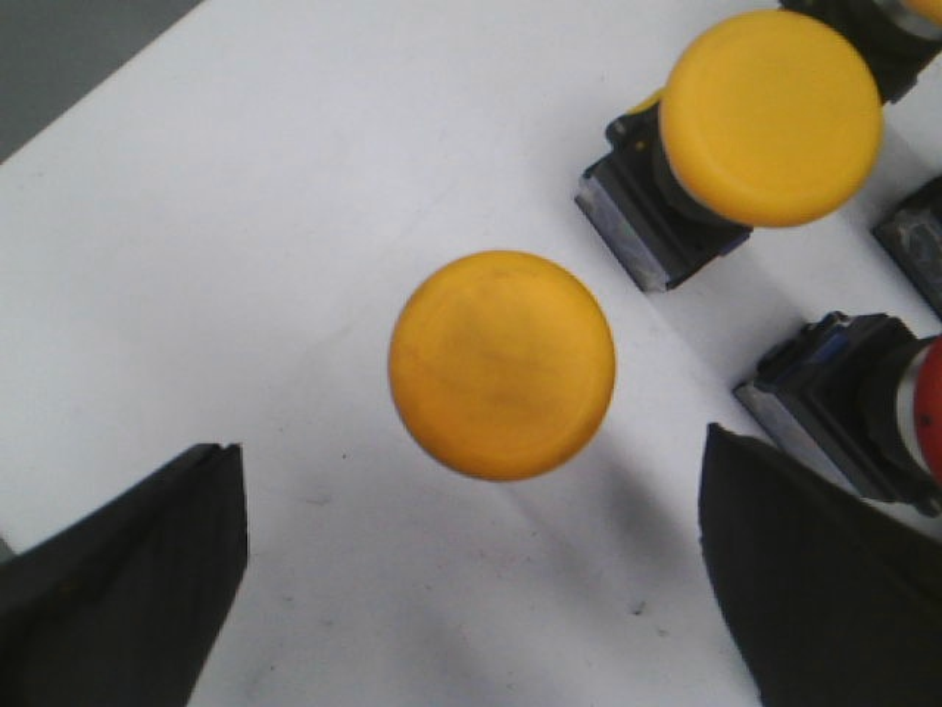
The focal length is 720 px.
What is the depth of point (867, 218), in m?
0.204
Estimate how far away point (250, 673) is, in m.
0.183
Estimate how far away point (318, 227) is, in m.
0.196
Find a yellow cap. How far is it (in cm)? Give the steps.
Location: (502, 352)
Edge pixels: (501, 252), (501, 479)
Apparent size = 479 - 252 = 227 px
True size: about 3.8 cm
Depth = focal length * true size / apparent size = 720 * 3.8 / 227 = 12.1 cm
